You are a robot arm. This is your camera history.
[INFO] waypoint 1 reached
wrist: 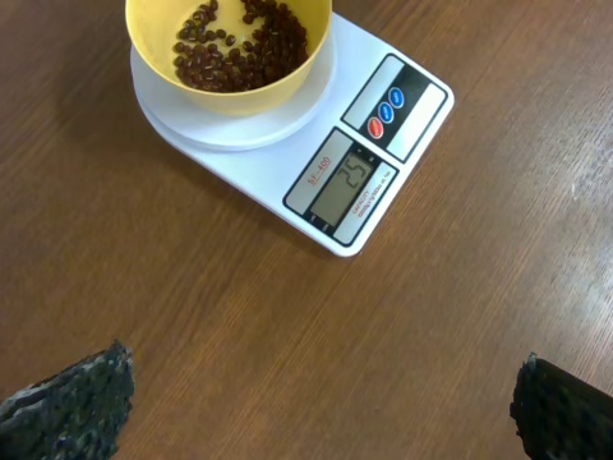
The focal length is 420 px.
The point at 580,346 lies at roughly 10.8 inches from the camera.
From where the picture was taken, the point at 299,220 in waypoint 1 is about 11.0 inches away.
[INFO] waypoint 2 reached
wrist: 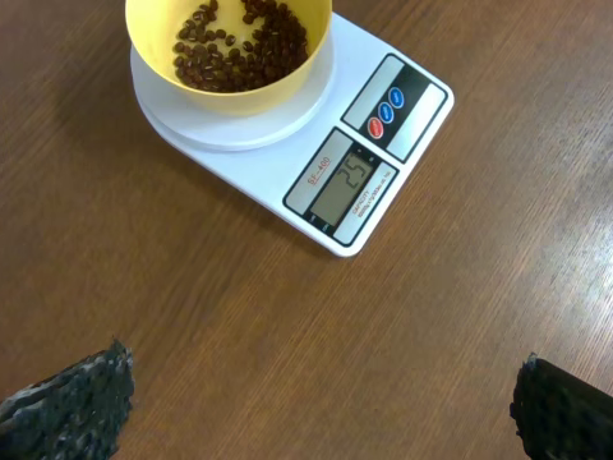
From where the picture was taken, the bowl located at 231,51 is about 11.1 inches away.
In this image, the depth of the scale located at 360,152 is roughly 11.4 inches.
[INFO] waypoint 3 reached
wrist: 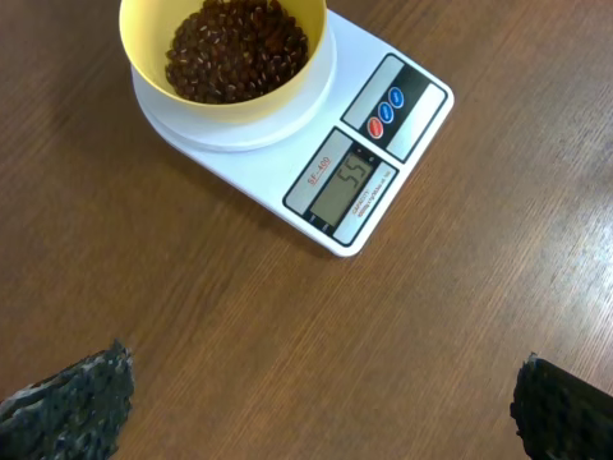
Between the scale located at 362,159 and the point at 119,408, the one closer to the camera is the point at 119,408.
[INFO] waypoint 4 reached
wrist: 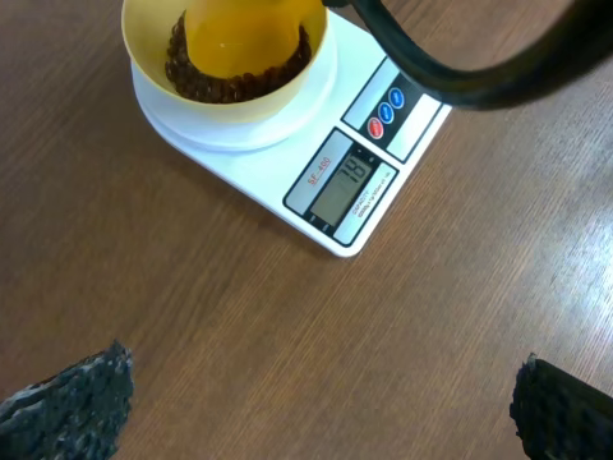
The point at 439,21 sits 13.2 inches from the camera.
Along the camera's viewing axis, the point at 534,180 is 12.0 inches out.
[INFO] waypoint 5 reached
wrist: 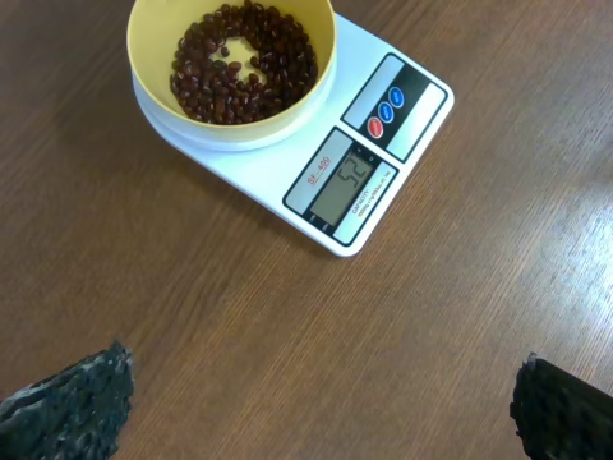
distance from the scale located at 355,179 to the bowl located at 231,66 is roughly 4.4 inches
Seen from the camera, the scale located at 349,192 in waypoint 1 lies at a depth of 11.2 inches.
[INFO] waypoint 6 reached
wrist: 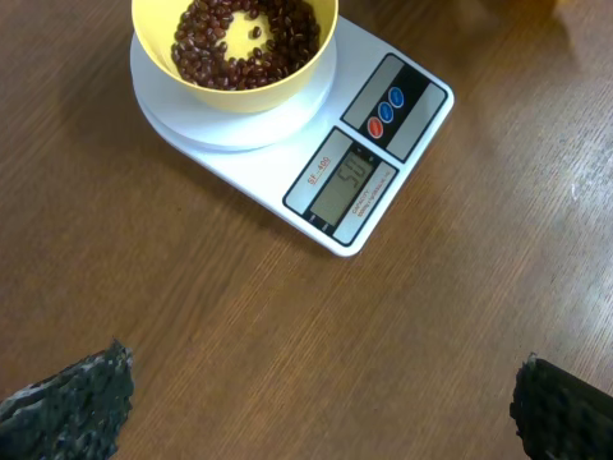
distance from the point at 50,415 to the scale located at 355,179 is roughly 9.4 inches
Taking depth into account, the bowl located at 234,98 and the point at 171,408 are 7.9 inches apart.
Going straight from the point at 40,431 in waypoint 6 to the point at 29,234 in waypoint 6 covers 11.1 inches.
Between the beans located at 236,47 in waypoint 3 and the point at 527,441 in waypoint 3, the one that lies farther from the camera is the beans located at 236,47 in waypoint 3.
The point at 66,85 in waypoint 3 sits 13.0 inches from the camera.
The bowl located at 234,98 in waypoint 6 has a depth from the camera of 9.3 inches.
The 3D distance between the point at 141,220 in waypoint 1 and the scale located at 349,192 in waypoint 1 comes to 5.9 inches.
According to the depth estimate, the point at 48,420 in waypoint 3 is 2.8 inches from the camera.
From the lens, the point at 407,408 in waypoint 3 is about 10.7 inches away.
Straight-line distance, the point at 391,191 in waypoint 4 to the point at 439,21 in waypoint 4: 6.3 inches.
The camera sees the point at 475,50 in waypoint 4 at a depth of 13.0 inches.
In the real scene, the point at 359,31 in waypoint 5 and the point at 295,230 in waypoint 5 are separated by 6.2 inches, point to point.
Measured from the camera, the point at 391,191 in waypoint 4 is 11.4 inches away.
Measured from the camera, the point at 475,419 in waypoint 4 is 10.6 inches away.
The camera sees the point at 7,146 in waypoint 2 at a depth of 12.6 inches.
